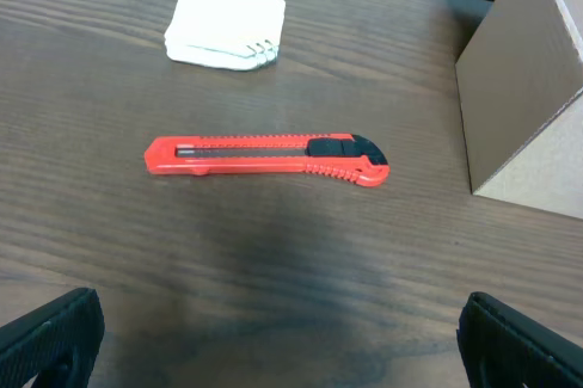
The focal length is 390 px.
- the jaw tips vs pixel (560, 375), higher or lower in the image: higher
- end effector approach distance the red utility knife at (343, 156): 15 cm
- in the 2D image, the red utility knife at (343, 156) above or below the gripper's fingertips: above
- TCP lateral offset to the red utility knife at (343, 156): right 4 cm
